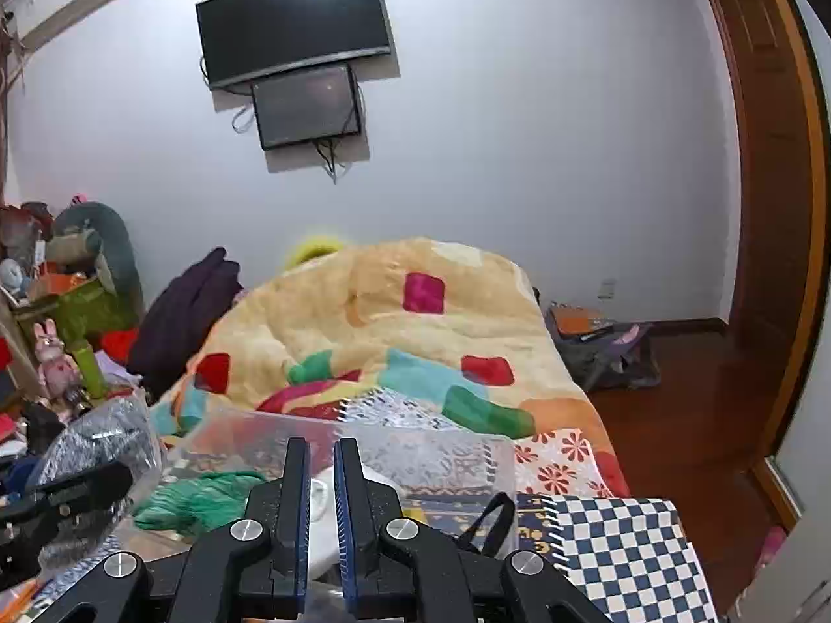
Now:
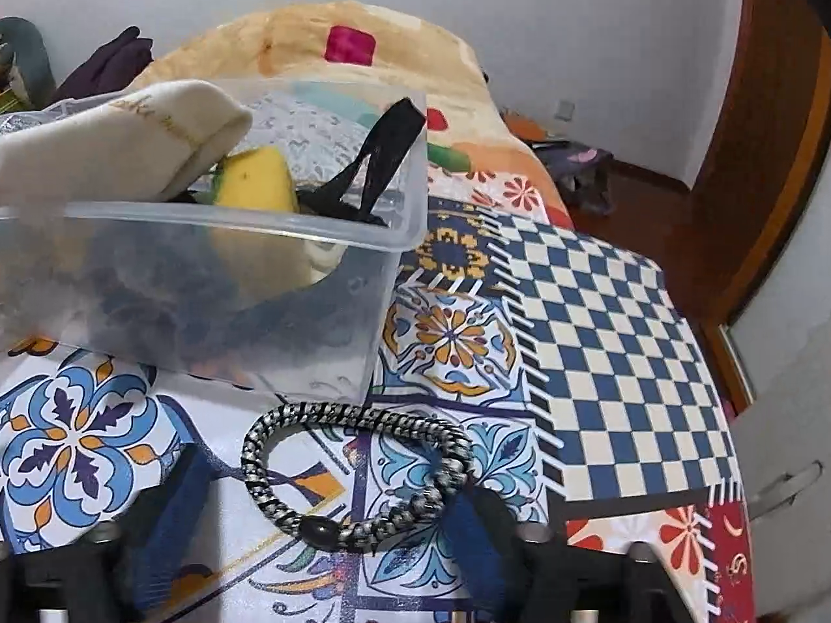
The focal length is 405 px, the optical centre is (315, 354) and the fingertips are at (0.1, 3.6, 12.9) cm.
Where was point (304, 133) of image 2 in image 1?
[414, 438]
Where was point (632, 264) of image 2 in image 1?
[652, 514]
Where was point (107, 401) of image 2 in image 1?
out of view
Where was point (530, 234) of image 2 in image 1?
[578, 515]
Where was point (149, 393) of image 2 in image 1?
out of view
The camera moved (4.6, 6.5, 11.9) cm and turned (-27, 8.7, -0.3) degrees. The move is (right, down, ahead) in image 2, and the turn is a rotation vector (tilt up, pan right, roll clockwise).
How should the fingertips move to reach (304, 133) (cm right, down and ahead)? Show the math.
Same point in image 1: (414, 438)
Lens distortion: too large to triangulate
Depth ≈ 27.8 cm
Right of the camera ≈ -0.9 cm
Down from the camera ≈ -17.0 cm
Offset = (right, down, depth) - fingertips = (-0.9, -17.0, 27.8) - (0.1, 3.6, 12.9) = (-1.0, -20.6, 14.9) cm
Would closing now pinch that exact spot? no
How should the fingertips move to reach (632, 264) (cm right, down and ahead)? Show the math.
Same point in image 1: (652, 514)
Lens distortion: too large to triangulate
Depth ≈ 19.3 cm
Right of the camera ≈ 20.1 cm
Down from the camera ≈ -5.7 cm
Offset = (right, down, depth) - fingertips = (20.1, -5.7, 19.3) - (0.1, 3.6, 12.9) = (20.0, -9.3, 6.4) cm
Would closing now pinch that exact spot? no
